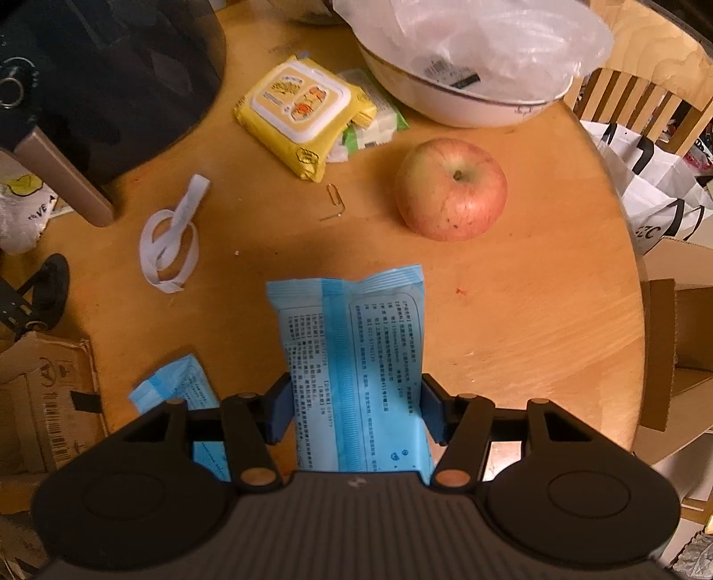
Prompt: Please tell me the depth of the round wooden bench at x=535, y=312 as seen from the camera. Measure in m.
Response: 0.24 meters

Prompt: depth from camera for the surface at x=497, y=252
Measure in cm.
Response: 25 centimeters

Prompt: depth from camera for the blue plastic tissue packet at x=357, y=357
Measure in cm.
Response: 13 centimeters

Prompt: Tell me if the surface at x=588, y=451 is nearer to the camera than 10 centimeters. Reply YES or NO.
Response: YES

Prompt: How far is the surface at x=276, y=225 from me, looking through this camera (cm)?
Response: 26 centimeters

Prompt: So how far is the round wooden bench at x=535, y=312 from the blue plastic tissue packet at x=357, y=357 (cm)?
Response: 18 centimeters

